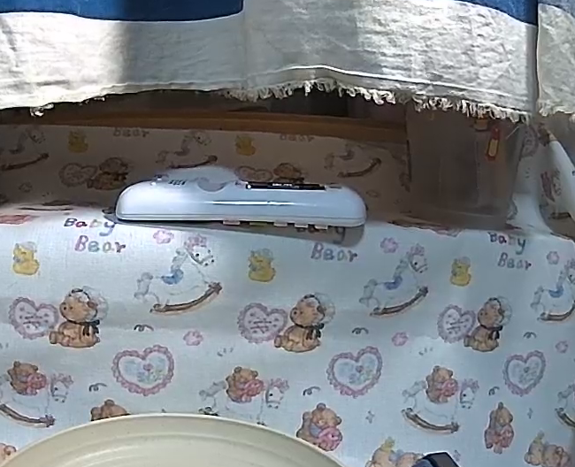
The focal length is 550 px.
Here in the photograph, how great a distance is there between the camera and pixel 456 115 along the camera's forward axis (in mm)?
343

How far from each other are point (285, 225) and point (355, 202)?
0.042 metres

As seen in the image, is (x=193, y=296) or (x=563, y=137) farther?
(x=563, y=137)

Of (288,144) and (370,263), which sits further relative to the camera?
(288,144)

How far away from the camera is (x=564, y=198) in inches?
14.44

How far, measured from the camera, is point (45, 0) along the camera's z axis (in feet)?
0.734

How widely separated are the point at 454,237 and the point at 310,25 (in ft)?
0.533

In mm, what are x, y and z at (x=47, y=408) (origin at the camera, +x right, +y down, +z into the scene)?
(-145, 106, 296)

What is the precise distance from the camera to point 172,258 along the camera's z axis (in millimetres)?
294

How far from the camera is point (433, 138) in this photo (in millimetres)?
361

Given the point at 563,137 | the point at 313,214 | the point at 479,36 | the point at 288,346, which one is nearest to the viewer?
the point at 479,36

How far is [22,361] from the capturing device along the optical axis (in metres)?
0.284

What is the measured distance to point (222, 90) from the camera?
1.107ft

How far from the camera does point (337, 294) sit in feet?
1.053

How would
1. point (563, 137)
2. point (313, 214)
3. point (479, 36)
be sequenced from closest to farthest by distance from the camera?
point (479, 36), point (313, 214), point (563, 137)

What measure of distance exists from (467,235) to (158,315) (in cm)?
20.0

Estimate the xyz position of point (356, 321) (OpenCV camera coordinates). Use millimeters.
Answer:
(44, 53, 330)

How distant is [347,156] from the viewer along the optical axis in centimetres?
44.2

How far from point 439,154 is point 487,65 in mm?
109

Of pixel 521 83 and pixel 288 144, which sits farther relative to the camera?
pixel 288 144

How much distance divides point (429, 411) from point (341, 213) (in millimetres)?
149

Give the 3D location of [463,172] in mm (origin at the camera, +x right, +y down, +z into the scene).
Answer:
(120, -43, 352)

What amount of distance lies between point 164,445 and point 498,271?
242 millimetres
